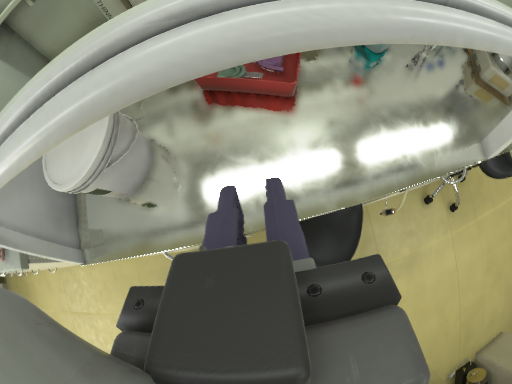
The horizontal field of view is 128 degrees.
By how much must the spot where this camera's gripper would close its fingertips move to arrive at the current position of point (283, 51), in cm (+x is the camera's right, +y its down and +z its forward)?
(1.3, -6.5, -7.2)

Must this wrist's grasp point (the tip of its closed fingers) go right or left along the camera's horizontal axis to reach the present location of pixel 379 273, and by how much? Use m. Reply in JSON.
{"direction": "right", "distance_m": 0.041}

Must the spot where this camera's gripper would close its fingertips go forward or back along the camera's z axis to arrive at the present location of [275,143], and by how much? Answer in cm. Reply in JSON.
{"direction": "forward", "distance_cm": 29.4}

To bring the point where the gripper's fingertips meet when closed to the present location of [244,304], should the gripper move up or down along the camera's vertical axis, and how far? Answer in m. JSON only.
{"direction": "down", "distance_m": 0.018}

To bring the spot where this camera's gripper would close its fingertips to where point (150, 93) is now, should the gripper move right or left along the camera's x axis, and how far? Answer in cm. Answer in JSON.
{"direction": "left", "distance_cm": 4.7}

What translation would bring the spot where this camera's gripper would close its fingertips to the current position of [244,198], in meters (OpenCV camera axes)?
(-0.021, 0.008, 0.281)

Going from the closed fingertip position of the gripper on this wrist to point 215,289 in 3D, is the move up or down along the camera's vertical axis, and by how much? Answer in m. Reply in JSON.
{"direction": "down", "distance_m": 0.016}

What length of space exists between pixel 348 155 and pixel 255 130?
0.648ft

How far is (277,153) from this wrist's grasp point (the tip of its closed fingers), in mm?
304

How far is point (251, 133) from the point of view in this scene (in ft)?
1.516

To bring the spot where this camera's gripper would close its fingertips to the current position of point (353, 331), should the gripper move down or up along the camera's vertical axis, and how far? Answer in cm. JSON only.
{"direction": "down", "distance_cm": 3.2}

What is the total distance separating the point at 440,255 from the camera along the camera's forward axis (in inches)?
43.71

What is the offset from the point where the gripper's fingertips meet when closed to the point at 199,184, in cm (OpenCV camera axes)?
(-11.3, -2.0, 29.6)

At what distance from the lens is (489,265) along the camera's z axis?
102.0 cm

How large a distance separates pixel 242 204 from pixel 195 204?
0.096 m

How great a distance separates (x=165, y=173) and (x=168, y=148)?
0.190 ft

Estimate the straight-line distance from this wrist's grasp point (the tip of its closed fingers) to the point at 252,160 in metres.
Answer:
0.301

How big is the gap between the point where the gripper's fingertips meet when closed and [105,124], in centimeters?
30.0

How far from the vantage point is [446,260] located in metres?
1.097

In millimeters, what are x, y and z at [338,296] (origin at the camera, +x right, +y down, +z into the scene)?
(24, 31, 60)
